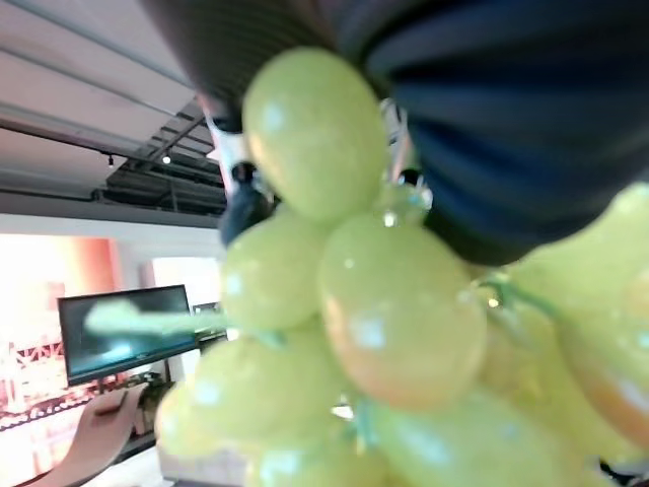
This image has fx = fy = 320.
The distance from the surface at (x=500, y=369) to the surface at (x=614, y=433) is 2.6 centimeters.
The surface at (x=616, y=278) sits 6.7 centimeters from the camera.
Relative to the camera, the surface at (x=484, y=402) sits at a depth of 5.5 centimeters.
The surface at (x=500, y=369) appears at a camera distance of 6.0 centimeters.
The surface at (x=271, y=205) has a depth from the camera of 7.6 centimeters.
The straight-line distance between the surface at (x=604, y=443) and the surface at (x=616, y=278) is 3.4 centimeters.
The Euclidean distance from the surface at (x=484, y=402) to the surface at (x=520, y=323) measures 2.3 centimeters.
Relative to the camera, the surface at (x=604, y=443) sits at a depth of 6.1 centimeters.
